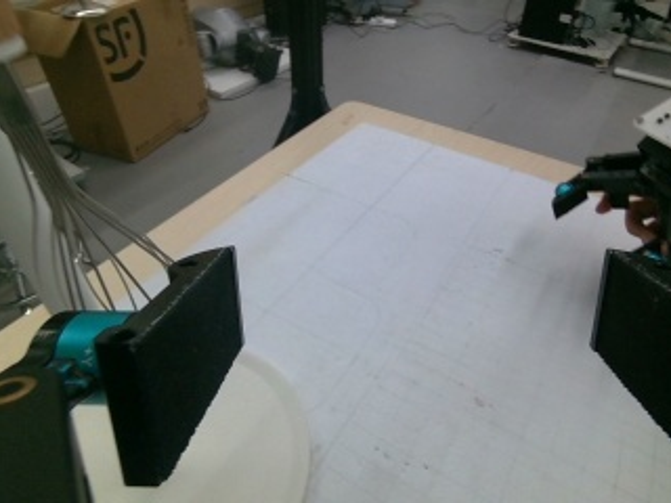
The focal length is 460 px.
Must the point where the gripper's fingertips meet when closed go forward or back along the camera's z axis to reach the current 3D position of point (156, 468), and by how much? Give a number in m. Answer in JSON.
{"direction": "back", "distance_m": 0.041}

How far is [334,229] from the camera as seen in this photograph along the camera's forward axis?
1.801 feet

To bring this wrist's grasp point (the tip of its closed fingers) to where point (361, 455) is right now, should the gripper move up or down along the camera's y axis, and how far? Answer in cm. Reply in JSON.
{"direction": "down", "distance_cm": 14.7}

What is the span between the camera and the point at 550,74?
288.7cm

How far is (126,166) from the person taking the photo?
74.89 inches

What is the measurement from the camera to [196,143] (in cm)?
206.3

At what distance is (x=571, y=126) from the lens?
2.317 meters

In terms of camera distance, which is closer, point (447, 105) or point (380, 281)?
point (380, 281)

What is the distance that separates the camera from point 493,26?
3.559 meters

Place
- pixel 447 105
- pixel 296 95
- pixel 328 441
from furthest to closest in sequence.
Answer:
1. pixel 447 105
2. pixel 296 95
3. pixel 328 441

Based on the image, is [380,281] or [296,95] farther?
[296,95]

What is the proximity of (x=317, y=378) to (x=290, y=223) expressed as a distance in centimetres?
21.9

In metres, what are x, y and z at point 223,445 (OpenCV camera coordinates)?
(-0.081, 0.141, 0.338)

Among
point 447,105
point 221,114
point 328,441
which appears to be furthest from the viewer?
point 447,105

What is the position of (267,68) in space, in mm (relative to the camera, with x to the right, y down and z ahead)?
(-374, -1022, 2568)

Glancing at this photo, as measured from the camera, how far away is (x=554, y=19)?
10.045 ft

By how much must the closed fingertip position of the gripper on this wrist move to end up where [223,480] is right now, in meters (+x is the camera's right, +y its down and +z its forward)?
(-0.096, 0.150, 0.206)

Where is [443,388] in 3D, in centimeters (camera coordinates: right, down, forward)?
(9.3, 11.8, 38.5)

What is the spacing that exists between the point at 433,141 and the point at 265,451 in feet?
1.848

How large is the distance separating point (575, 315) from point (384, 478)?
261mm

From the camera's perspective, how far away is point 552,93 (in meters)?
2.647

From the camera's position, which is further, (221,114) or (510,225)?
(221,114)

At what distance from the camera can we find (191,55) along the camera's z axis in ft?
6.797

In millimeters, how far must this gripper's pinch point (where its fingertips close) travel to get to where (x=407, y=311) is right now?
347

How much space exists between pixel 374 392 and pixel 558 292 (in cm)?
23.8

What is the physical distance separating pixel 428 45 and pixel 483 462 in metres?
3.400

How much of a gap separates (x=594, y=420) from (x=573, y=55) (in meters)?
3.544
